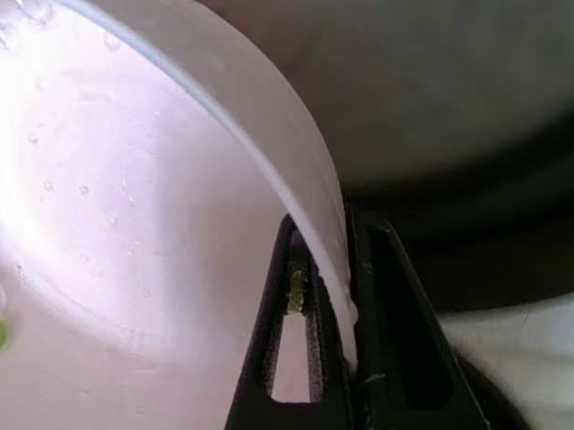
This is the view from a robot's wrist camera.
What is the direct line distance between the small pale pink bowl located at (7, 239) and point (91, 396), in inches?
around 2.4 in
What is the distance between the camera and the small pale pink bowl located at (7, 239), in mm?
around 198 mm
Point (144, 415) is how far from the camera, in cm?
around 19.5 cm
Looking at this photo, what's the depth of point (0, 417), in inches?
around 7.3 in
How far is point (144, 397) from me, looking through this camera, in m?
around 0.198 m
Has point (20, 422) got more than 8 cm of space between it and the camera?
yep
